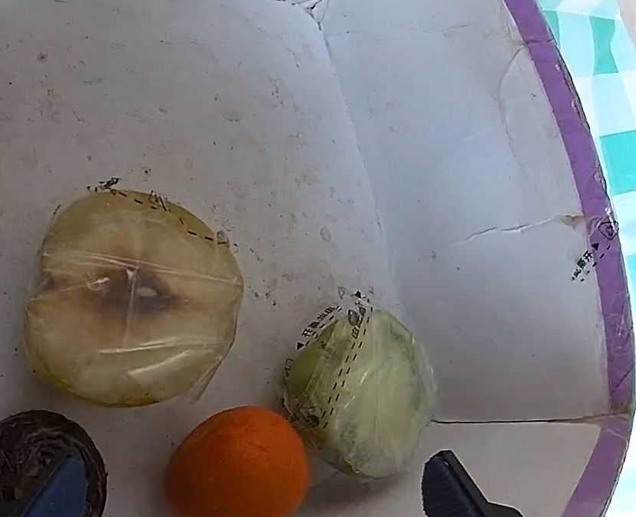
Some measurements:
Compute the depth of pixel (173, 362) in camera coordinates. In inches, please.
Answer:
around 4.5 in
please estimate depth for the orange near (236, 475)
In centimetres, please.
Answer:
around 12.3 cm
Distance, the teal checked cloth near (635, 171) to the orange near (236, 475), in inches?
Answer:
around 17.8 in
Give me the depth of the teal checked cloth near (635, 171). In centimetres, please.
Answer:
around 38.4 cm
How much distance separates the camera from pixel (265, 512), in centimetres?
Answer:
around 12.7 cm
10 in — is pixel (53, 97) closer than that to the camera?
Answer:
yes
